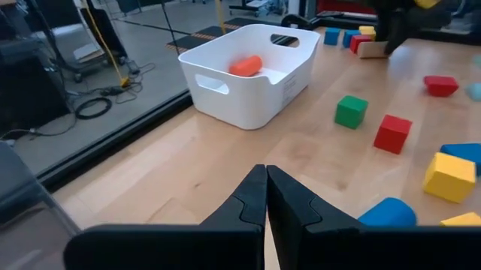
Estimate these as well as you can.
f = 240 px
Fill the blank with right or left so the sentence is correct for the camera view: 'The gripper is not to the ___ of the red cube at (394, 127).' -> right
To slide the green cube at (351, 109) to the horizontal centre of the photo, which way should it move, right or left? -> left
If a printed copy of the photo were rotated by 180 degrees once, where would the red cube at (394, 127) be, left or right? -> left
